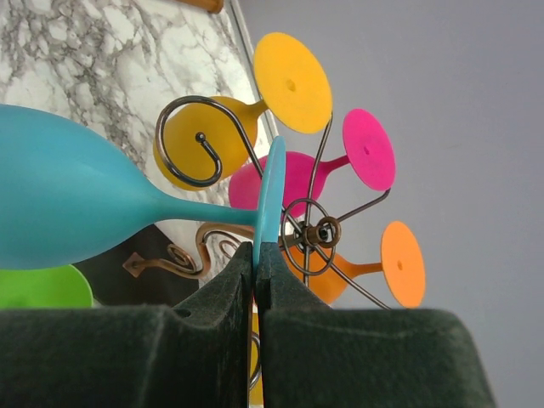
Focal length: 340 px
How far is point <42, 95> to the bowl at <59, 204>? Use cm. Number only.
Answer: 38.8
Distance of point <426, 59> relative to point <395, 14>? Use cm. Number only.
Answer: 8.9
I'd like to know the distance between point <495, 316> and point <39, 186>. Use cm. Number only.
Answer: 63.0
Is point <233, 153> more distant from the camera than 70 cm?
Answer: no
